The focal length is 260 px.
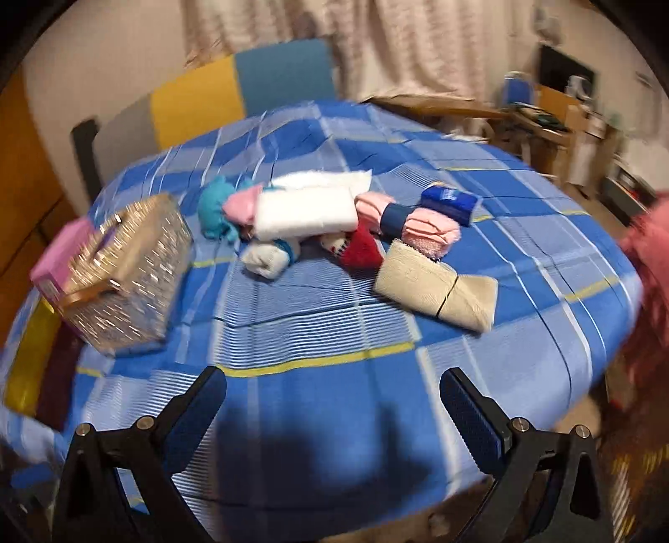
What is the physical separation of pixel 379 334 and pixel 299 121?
56.6 cm

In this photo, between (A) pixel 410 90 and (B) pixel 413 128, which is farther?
(A) pixel 410 90

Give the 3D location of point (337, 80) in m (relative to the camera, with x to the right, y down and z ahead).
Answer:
(0.023, -0.890, 0.812)

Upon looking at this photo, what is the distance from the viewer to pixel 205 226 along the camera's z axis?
31.8 cm

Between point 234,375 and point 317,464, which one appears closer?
point 317,464

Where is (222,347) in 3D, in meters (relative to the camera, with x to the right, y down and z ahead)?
(-0.093, 0.047, 0.200)

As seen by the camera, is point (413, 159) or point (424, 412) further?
point (413, 159)

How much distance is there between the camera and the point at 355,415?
164 mm

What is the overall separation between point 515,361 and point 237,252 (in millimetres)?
313

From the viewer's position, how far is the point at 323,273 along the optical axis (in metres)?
0.258

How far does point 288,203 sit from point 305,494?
9.72 inches

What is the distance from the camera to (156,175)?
56.1cm

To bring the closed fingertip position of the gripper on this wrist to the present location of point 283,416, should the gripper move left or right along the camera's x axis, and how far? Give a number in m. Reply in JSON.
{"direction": "left", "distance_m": 0.036}

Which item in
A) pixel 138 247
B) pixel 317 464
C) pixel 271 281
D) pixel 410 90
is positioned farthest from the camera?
pixel 410 90

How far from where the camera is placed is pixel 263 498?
12.8 cm

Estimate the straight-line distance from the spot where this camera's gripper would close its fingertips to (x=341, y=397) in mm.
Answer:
60

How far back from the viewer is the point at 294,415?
0.169 meters

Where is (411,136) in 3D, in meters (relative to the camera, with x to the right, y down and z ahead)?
(0.188, -0.368, 0.510)

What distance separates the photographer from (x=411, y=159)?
0.413 metres

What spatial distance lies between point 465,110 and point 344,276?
0.957 metres

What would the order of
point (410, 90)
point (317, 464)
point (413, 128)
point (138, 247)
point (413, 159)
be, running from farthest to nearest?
point (410, 90) > point (413, 128) > point (413, 159) > point (138, 247) > point (317, 464)

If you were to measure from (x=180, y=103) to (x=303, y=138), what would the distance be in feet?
2.220

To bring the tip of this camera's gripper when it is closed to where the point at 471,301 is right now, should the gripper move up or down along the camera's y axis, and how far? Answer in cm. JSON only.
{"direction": "up", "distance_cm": 2.8}

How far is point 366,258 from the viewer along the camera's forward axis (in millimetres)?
227

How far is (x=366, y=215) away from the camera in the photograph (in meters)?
0.272

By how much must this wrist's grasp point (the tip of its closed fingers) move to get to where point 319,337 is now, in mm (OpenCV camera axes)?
(-12, 1, 79)

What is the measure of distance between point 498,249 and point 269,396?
0.280 metres
